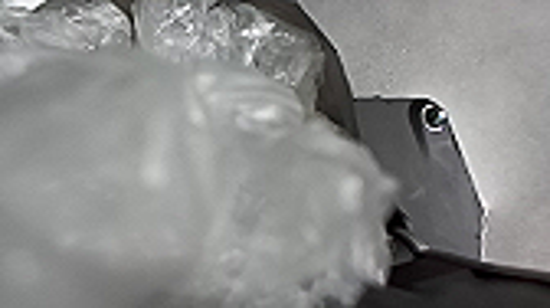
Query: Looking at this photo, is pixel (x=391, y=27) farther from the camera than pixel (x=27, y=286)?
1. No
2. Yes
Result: 2. Yes
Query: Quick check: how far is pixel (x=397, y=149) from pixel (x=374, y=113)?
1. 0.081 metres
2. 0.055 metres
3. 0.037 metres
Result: 1. 0.081 metres
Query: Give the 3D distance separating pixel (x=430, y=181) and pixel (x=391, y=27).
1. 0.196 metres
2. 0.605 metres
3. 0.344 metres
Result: 2. 0.605 metres
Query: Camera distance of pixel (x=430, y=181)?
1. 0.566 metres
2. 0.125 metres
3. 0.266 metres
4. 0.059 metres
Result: 1. 0.566 metres
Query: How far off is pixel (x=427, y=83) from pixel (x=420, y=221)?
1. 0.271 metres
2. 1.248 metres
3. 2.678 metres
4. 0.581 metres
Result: 4. 0.581 metres
